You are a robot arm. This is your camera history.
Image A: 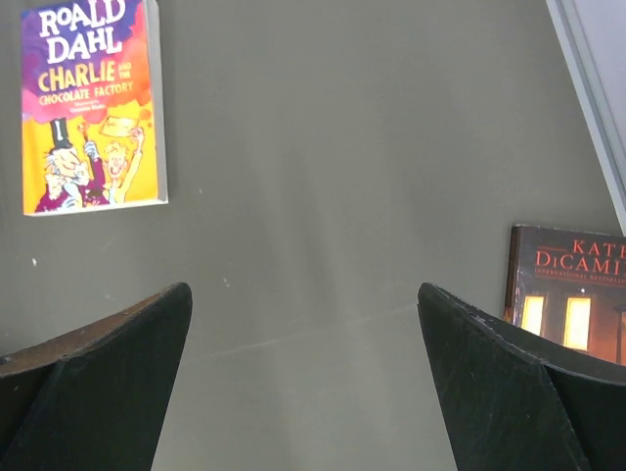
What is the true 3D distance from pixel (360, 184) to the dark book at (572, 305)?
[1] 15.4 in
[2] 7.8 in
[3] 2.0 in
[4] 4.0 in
[2]
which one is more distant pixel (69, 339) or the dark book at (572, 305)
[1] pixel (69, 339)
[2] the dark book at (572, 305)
[2]
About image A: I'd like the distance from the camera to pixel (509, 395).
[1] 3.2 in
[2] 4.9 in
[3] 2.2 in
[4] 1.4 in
[1]
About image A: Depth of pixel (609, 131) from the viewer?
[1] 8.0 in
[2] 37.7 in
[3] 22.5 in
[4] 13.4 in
[4]
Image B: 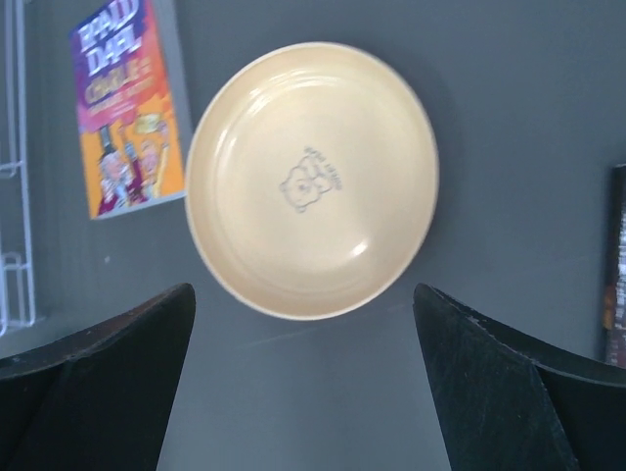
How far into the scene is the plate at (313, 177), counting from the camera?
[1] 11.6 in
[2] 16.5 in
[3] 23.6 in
[1]
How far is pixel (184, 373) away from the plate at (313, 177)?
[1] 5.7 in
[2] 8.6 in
[2]
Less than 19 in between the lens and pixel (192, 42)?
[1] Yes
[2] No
[1]
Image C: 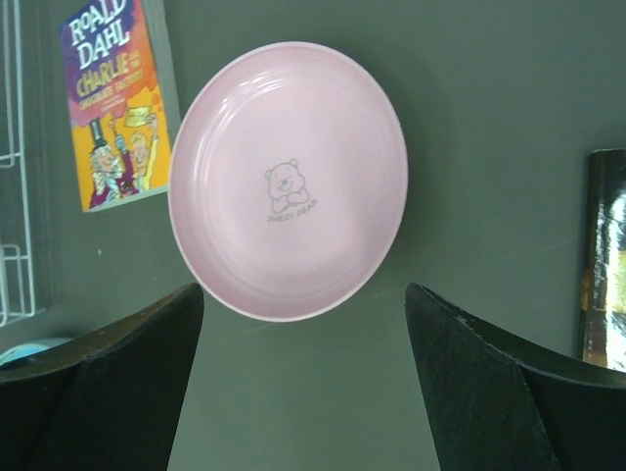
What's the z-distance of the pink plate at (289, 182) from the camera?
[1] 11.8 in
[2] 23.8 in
[1]
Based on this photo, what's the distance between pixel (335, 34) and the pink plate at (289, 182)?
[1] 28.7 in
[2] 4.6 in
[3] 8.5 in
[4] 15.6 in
[2]
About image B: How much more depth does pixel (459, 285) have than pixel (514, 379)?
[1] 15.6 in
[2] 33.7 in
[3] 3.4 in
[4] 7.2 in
[4]
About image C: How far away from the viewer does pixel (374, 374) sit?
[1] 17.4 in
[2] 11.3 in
[2]
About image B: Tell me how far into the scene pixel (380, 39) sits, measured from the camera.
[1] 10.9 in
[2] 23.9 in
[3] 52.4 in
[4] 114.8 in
[1]
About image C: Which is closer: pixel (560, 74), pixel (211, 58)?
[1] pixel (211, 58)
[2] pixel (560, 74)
[2]
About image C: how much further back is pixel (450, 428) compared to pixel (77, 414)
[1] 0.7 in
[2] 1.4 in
[2]
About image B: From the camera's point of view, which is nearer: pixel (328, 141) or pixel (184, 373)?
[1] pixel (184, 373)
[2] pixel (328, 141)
[2]
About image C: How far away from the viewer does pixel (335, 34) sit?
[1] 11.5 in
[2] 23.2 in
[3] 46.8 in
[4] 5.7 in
[1]
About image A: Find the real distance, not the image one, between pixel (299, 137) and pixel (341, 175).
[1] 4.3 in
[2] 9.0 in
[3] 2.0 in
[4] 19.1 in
[3]
